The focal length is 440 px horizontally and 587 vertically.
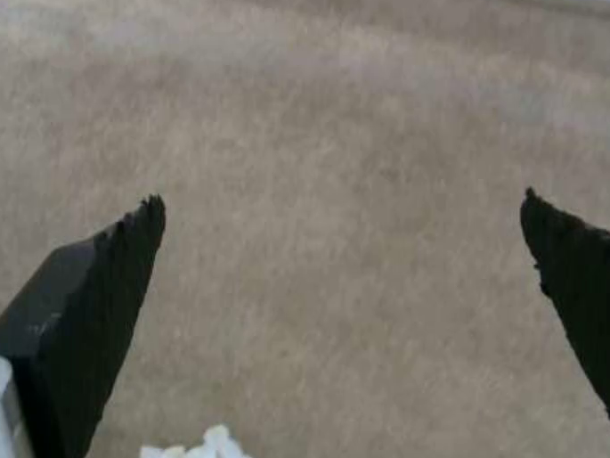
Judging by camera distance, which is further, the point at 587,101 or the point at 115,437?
the point at 587,101

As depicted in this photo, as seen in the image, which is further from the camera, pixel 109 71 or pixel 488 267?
pixel 109 71

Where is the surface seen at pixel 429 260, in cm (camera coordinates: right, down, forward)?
(11.3, 2.1, 39.1)

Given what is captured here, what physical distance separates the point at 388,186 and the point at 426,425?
190mm

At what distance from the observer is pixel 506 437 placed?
31.1 centimetres

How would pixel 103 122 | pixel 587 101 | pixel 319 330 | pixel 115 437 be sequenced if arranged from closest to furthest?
pixel 115 437, pixel 319 330, pixel 103 122, pixel 587 101

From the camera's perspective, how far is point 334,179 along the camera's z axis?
444mm

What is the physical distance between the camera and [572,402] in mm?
325

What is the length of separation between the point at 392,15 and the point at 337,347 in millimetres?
431

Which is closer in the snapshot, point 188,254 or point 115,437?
point 115,437

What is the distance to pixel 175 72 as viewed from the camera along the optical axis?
52.5 cm

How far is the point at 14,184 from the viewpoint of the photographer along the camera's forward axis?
410mm

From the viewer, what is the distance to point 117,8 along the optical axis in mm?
593

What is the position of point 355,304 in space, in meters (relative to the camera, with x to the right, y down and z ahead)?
(0.042, 0.046, 0.360)

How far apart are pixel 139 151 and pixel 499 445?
1.247ft

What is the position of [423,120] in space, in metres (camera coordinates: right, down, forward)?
(0.138, -0.095, 0.503)

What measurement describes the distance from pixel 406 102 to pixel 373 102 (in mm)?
40

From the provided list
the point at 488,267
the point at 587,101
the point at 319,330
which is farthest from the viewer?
the point at 587,101

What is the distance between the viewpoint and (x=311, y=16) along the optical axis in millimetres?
614

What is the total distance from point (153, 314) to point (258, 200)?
128 mm

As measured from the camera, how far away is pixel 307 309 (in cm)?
35.3

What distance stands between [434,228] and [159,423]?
10.61 inches

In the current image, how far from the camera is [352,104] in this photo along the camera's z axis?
51.5 centimetres
